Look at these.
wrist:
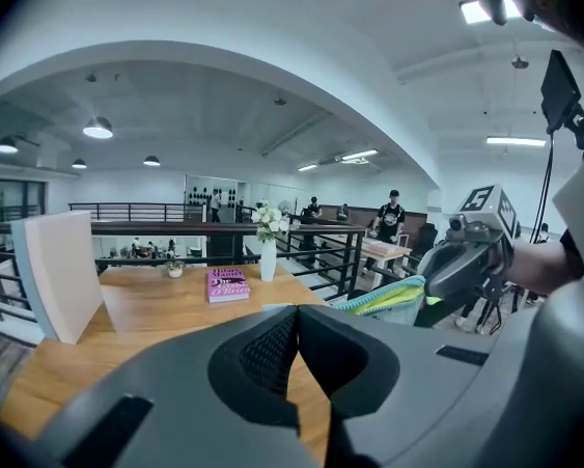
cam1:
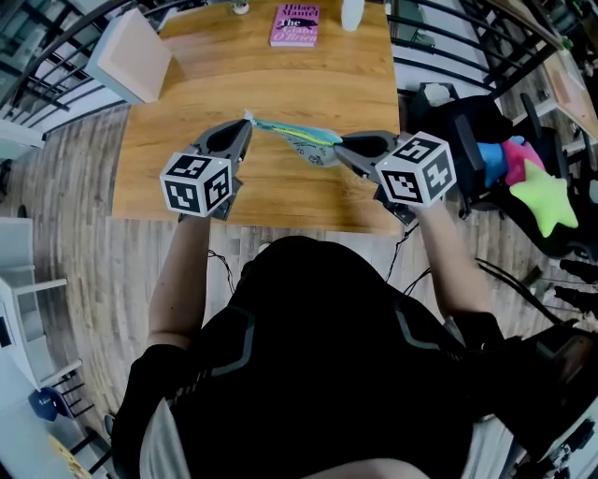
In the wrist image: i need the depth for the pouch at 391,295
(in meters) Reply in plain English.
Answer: Somewhere near 0.16 m.
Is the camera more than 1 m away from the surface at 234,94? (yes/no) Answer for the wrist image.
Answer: Yes.
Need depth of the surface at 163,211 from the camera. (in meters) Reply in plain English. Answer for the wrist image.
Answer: Approximately 4.61 m.
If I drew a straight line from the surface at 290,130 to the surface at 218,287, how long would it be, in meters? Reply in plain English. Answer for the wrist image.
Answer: 4.53 m or so.
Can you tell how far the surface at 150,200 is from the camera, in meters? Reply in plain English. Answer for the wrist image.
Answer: The depth is 4.26 m.
